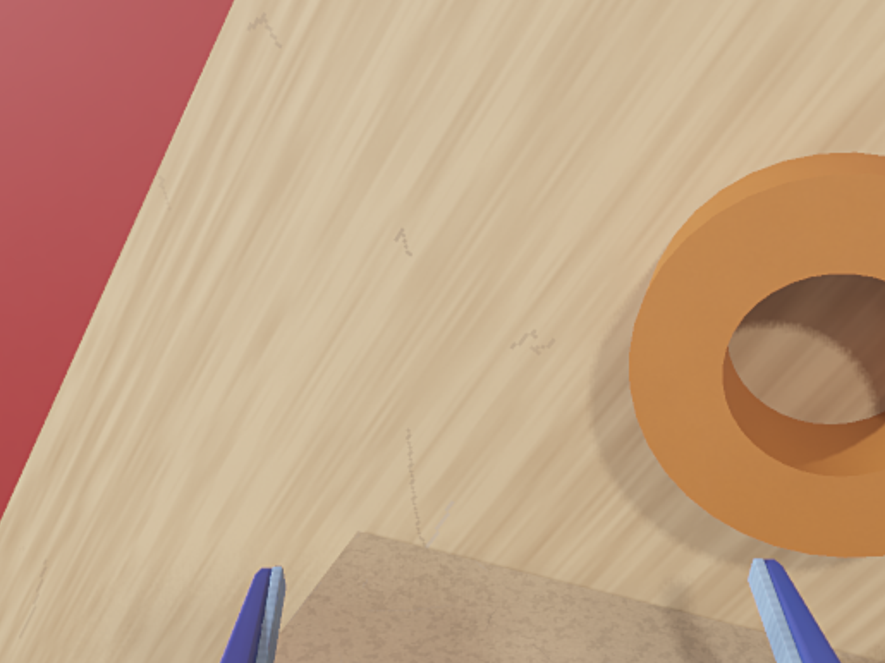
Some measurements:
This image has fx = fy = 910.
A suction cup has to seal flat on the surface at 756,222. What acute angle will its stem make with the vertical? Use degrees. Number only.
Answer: 0
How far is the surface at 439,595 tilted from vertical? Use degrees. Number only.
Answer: 0
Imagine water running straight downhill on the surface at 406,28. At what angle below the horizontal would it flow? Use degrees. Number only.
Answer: 0
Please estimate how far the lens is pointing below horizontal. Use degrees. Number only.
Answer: 63
